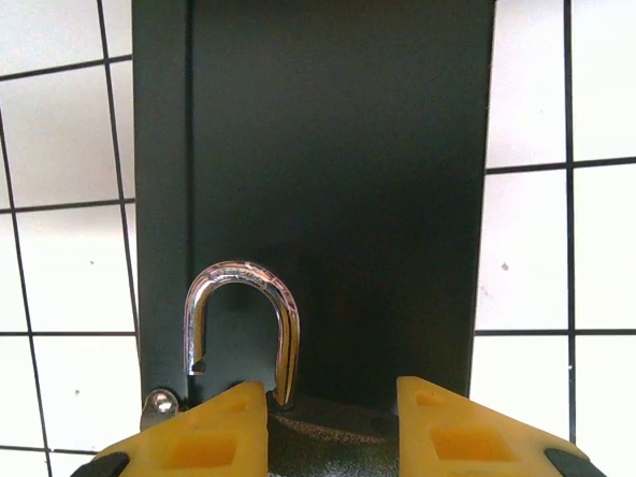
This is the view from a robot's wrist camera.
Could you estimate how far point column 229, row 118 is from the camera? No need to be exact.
10cm
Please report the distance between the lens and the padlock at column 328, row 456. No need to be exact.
8cm
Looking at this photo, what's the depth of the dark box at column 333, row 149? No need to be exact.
10cm
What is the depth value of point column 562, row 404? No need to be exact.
26cm
